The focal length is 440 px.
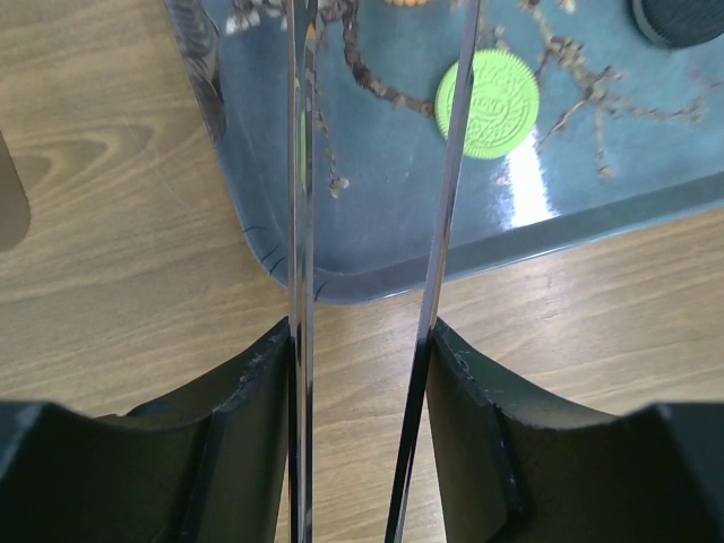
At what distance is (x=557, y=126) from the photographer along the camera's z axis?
0.651 ft

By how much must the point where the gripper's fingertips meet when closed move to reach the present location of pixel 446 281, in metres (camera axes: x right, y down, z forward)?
(0.039, -0.015, 0.055)

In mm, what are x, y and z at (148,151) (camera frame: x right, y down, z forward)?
(-102, -58, 205)

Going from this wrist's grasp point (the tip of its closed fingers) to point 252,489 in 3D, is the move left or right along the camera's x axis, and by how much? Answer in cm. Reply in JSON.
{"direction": "left", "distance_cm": 2.1}

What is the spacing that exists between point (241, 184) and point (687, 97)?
20.3cm

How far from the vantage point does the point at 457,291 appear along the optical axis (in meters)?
0.221

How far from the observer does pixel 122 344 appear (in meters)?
0.226

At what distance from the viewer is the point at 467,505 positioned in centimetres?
8.6

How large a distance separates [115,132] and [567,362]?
0.249m

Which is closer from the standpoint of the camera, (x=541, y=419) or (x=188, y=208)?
(x=541, y=419)

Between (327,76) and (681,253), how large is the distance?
0.192 metres

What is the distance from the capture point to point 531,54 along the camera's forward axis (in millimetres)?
191

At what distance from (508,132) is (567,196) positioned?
4.3 cm

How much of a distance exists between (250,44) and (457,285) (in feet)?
0.478

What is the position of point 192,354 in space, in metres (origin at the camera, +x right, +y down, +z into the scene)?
(-0.089, 0.041, 0.227)

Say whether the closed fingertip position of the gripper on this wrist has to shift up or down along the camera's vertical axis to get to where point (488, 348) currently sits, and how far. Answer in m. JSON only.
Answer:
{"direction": "down", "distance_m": 0.021}

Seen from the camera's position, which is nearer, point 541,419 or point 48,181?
point 541,419

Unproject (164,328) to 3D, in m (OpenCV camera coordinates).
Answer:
(-0.103, 0.027, 0.224)

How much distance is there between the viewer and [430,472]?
0.244m

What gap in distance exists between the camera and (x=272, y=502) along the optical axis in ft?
0.346

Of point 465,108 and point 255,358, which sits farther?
point 465,108

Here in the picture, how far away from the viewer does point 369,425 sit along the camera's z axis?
0.778 feet

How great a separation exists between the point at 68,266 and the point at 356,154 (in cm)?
15.3

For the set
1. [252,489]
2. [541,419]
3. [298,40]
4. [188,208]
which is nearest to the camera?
[541,419]

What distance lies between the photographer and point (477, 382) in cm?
8.9

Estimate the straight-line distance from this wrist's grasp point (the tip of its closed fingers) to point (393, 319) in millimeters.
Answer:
76

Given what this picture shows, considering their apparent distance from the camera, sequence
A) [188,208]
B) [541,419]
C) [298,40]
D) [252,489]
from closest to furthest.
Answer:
[541,419] < [252,489] < [298,40] < [188,208]
